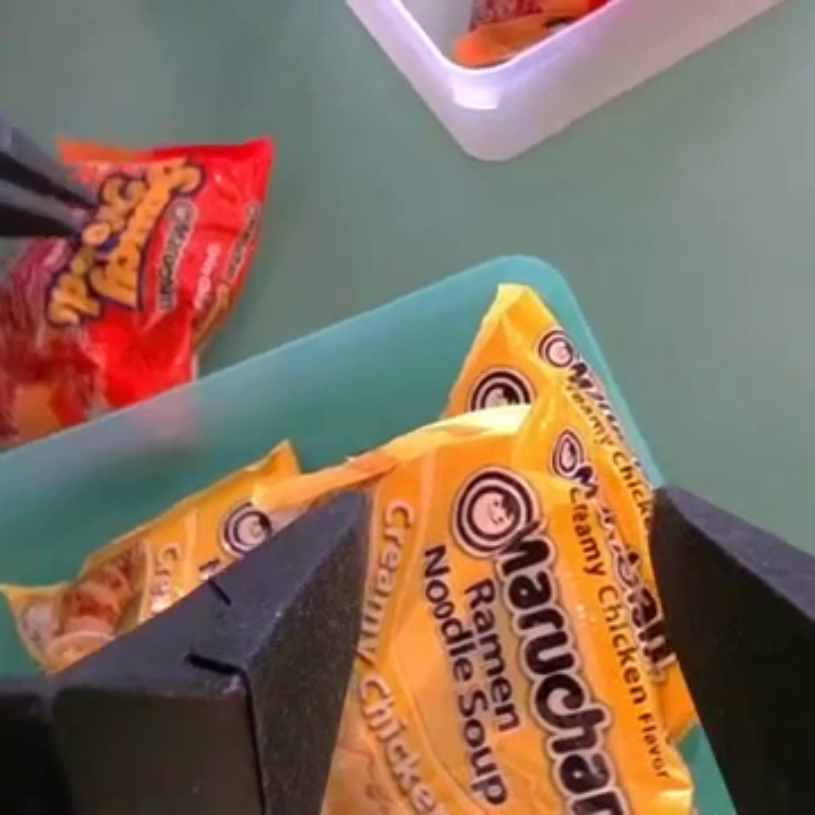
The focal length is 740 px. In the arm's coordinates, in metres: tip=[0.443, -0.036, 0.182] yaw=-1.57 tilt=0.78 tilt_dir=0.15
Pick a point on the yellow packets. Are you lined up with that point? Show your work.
Yellow packets: pixel (508, 569)
Spot straight below the gripper: (547, 616)
Error right in the image: about -0.009 m
Error up in the image: about 0.013 m
Image right, in the arm's axes = (cos(yaw), sin(yaw)) = (cos(-1.57), sin(-1.57)) = (0.001, -1.000)
Image up, in the arm's axes = (-sin(yaw), cos(yaw)) = (1.000, 0.001)
Move = error right * image right + error up * image up = -0.009 * (0.001, -1.000) + 0.013 * (1.000, 0.001) = (0.013, 0.009) m
New position = tip + move = (0.443, -0.036) + (0.013, 0.009) = (0.456, -0.027) m
Length of the move = sqrt(0.013^2 + 0.009^2) = 0.016 m
Lined up (within 0.02 m)? 0.016 < 0.02, so yes
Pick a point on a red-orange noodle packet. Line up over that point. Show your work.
Red-orange noodle packet: pixel (112, 252)
Spot straight below the gripper: (547, 616)
Error right in the image: about -0.173 m
Error up in the image: about 0.154 m
Image right, in the arm's axes = (cos(yaw), sin(yaw)) = (cos(-1.57), sin(-1.57)) = (0.001, -1.000)
Image up, in the arm's axes = (-sin(yaw), cos(yaw)) = (1.000, 0.001)
Move = error right * image right + error up * image up = -0.173 * (0.001, -1.000) + 0.154 * (1.000, 0.001) = (0.154, 0.173) m
New position = tip + move = (0.443, -0.036) + (0.154, 0.173) = (0.597, 0.137) m
Length of the move = sqrt(0.154^2 + 0.173^2) = 0.232 m
Lined up before the move (within 0.02 m)? 0.232 >= 0.02, so no
